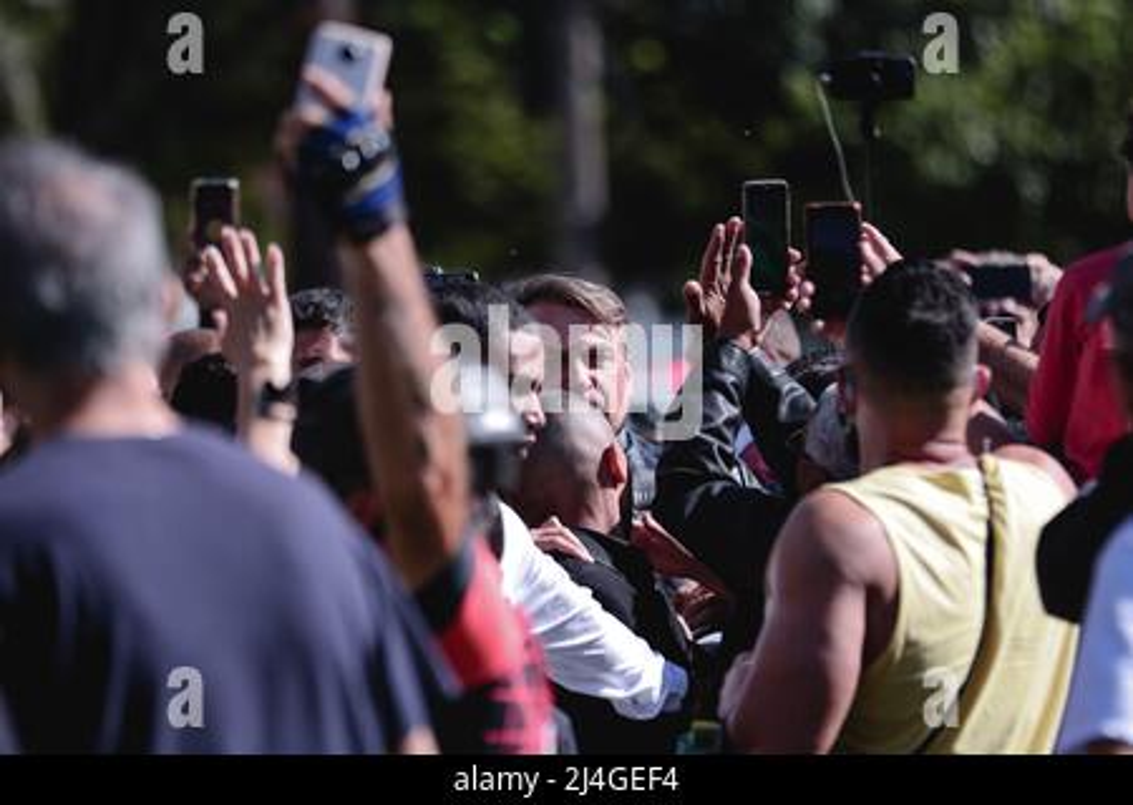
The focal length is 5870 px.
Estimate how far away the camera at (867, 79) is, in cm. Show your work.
Edges: (819, 74), (916, 74)
Physical size ≈ 21.4 cm
Size in pixels = 916 - 819 = 97 px
Depth = focal length * physical size / size in pixels = 5870 * 21.4 / 97 = 1295.0 cm
